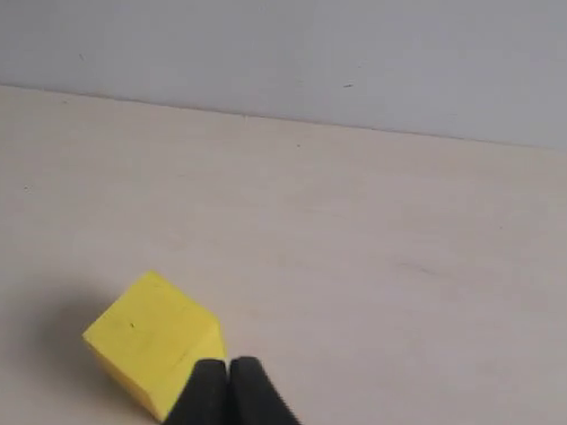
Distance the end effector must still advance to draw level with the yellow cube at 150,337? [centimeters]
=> about 19.3 centimeters
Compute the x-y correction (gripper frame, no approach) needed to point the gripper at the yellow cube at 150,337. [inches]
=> left by 1.6 inches, down by 3.7 inches
